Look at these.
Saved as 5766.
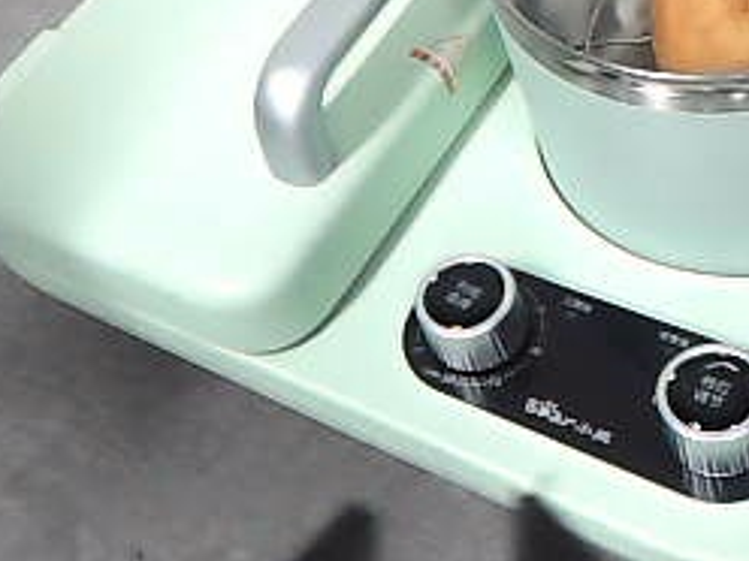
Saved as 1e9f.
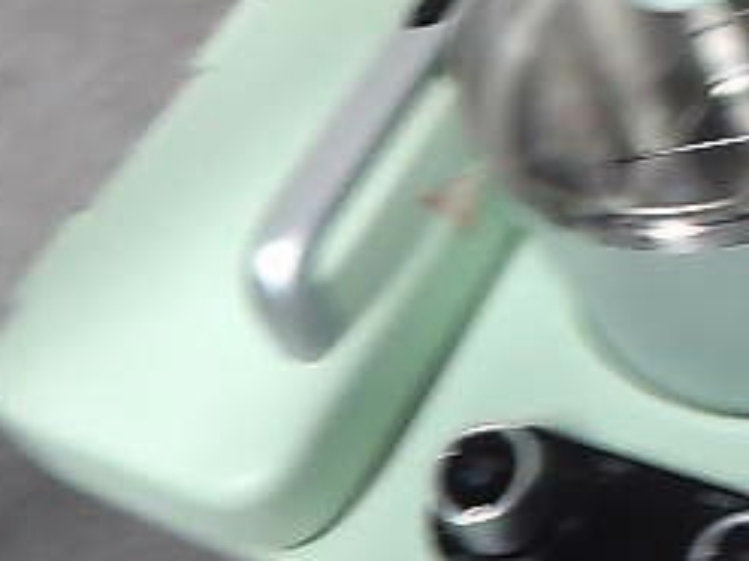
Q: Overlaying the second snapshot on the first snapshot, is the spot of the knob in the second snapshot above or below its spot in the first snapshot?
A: below
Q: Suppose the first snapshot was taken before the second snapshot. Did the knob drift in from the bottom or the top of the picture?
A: the top
